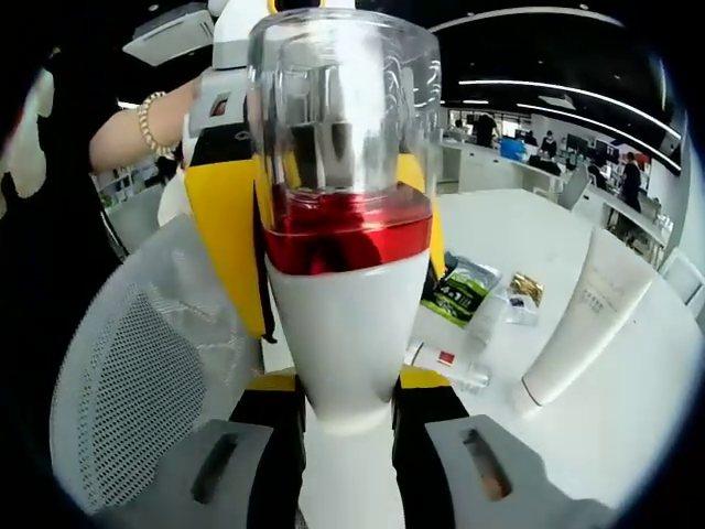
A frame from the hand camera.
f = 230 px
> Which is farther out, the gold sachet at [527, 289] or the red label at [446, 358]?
gold sachet
